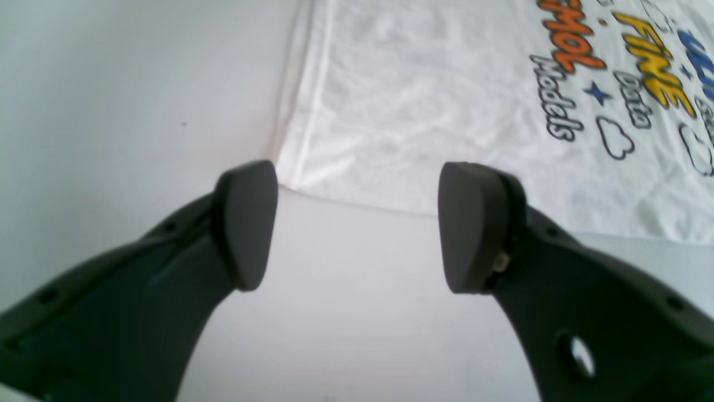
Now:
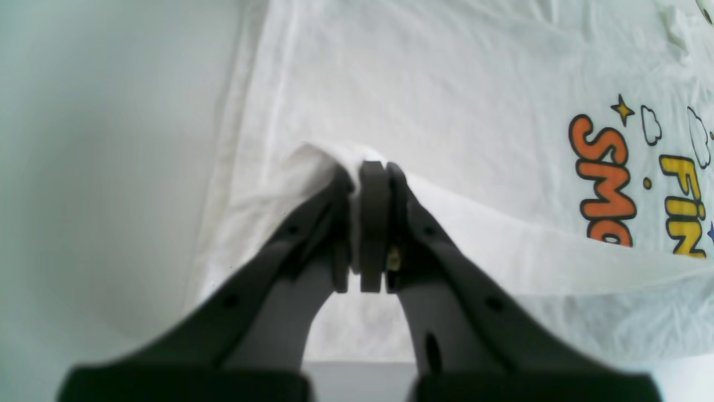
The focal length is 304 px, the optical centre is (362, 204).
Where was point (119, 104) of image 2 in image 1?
[190, 24]
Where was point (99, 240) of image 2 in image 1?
[164, 78]
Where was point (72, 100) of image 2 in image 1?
[168, 22]
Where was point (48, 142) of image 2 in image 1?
[151, 37]
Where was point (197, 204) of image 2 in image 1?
[221, 67]
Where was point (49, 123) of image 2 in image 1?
[154, 30]
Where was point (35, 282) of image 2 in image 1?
[126, 92]
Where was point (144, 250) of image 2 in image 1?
[186, 84]
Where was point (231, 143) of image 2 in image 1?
[247, 42]
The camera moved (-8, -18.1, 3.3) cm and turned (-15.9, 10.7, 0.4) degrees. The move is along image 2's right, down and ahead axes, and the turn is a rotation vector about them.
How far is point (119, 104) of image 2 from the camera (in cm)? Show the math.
In image 1: (190, 24)
Lens distortion: small
With the camera's turn undone = (190, 24) rotated by (15.9, -10.7, -0.4) degrees = (36, -164)
Shift in y = -164 − 104 = -268 px
Pixels from centre = -164 − 204 = -368 px
Depth = (focal length × move down − pixels from centre × move ahead) / shift = (304 × (-18.1) − (-368) × 3.3) / (-268) = (-5502.4 − (-1214.4)) / (-268) = -4288 / (-268) = 16.0 cm
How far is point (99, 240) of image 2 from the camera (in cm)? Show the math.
In image 1: (164, 78)
Lens distortion: small
With the camera's turn undone = (164, 78) rotated by (15.9, -10.7, -0.4) degrees = (14, -73)
Shift in y = -73 − 240 = -313 px
Pixels from centre = -73 − 204 = -277 px
Depth = (focal length × move down − pixels from centre × move ahead) / shift = (304 × (-18.1) − (-277) × 3.3) / (-313) = (-5502.4 − (-914.1)) / (-313) = -4588.3 / (-313) = 14.7 cm
